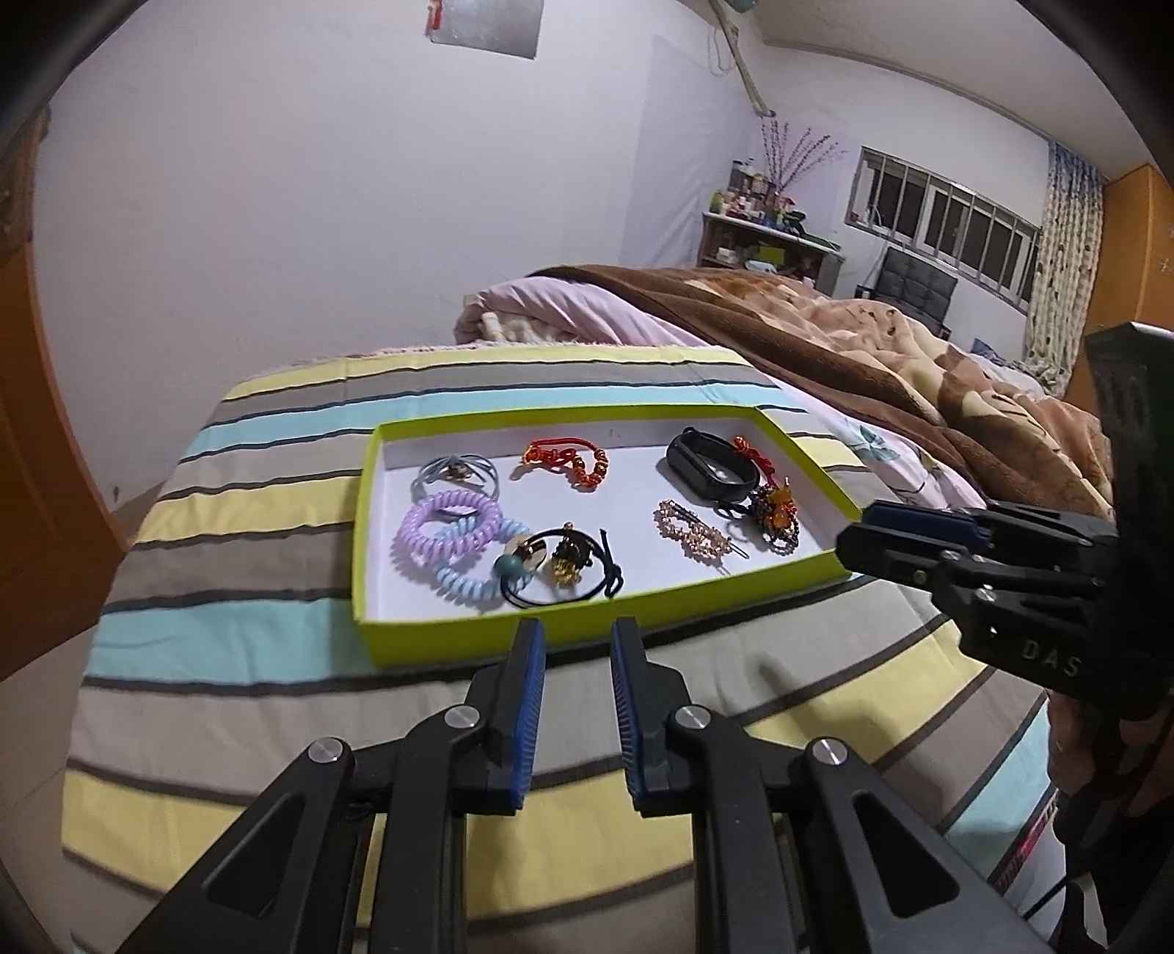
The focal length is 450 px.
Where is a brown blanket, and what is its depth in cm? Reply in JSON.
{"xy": [866, 359], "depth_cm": 72.1}
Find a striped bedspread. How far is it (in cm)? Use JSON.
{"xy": [226, 657], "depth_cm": 15.5}
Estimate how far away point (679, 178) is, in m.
1.72
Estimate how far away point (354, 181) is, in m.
0.84
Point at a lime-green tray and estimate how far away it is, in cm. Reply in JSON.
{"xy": [417, 643], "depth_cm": 16.4}
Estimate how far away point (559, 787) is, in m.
0.15
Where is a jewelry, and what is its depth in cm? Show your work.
Position in the image: (536, 455)
Opposite edges: (529, 443), (606, 472)
Apparent size = √((606 - 529)² + (472 - 443)²) = 82 px
Real size ≈ 5.2 cm
Depth = focal length · real size / apparent size = 450 · 5.2 / 82 = 28.5 cm
